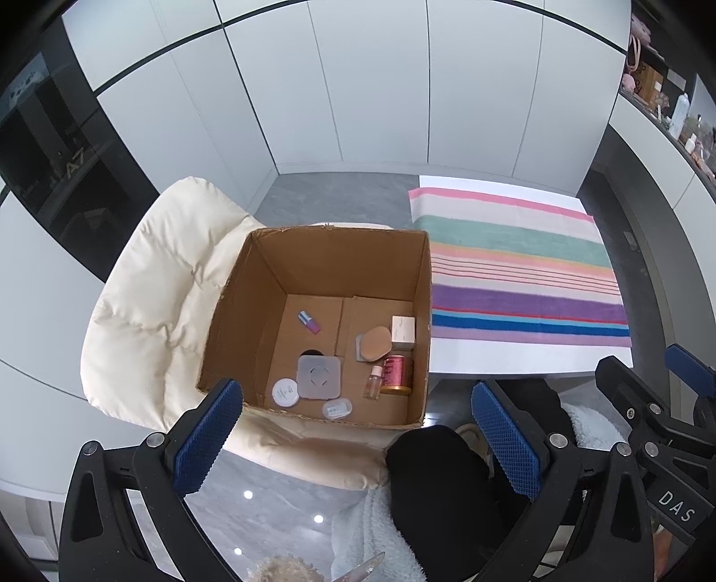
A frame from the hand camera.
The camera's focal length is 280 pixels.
Query: The surface at 406,527 and the surface at 555,311: distance, in centimeters?
Result: 50.4
Query: Camera distance of the surface at 406,527, in centimeters?
Result: 28.6
Query: distance camera the surface at 215,228
Report lengths in centimeters.
Result: 51.5
Query: Which is the closer of the two, the surface at 357,231 or the surface at 262,249?
Result: surface at 357,231
